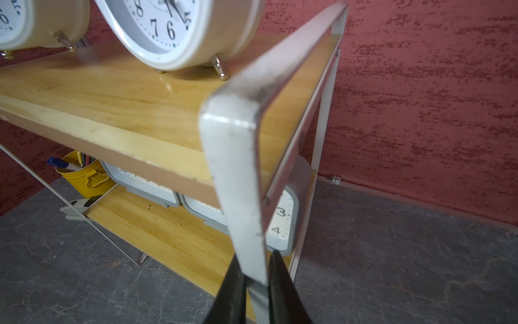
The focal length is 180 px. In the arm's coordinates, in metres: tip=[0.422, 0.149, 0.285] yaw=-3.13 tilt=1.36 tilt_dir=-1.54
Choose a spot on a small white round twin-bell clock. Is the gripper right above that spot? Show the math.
Small white round twin-bell clock: pixel (53, 27)
Where the gripper would land: (257, 262)
Offset right in the picture ≈ -0.145 m
Offset up in the picture ≈ 0.117 m
Picture right, in the arm's axes = (cos(yaw), sin(yaw)) = (cos(-3.13), sin(-3.13)) = (-1.000, -0.012)
Picture up, in the arm's axes = (-sin(yaw), cos(yaw)) = (0.012, -1.000)
Move = offset right × picture right + offset up × picture up = -0.145 × (-1.000, -0.012) + 0.117 × (0.012, -1.000) = (0.146, -0.115) m
Target = tip + move = (0.422, 0.149) + (0.146, -0.115) = (0.568, 0.034) m
Distance to move = √(0.146² + (-0.115)²) = 0.186 m
Lined up (within 0.02 m)? 0.186 ≥ 0.02, so no
